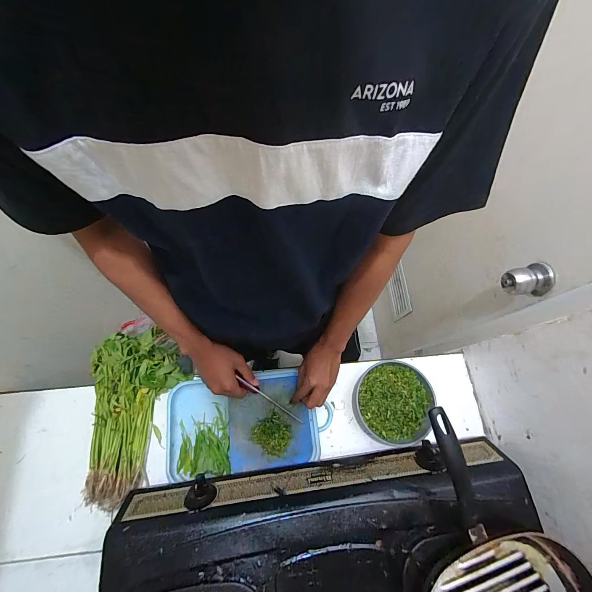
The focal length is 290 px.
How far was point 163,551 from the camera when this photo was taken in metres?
0.45

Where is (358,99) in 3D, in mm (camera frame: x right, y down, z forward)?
(40, -126, 187)

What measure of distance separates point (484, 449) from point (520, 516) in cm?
10.4

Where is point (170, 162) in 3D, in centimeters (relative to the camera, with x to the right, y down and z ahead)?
(-8.9, -9.5, 20.8)

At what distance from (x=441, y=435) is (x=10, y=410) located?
0.84m

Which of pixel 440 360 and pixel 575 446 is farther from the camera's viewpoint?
pixel 440 360

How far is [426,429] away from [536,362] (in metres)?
0.23

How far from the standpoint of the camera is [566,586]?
42.7 centimetres

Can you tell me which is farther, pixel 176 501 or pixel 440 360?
pixel 440 360

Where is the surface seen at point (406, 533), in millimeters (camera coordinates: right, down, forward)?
(175, 377, 464)

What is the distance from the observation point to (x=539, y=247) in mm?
565

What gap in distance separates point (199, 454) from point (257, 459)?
4.74 inches

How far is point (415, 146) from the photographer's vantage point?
0.23 m

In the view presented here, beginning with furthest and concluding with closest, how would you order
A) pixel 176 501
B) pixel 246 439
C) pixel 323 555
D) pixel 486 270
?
pixel 486 270
pixel 246 439
pixel 176 501
pixel 323 555

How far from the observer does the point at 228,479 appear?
54.9cm

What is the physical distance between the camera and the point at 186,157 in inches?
8.21

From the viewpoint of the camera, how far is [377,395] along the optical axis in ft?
1.97

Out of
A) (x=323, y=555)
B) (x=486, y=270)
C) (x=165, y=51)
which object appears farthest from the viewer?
(x=486, y=270)

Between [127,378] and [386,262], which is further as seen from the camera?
[127,378]

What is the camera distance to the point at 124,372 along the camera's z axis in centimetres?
59.9

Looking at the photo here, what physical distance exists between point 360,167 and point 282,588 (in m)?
0.58

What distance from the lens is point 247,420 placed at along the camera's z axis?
0.60 meters

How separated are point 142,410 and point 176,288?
0.33m
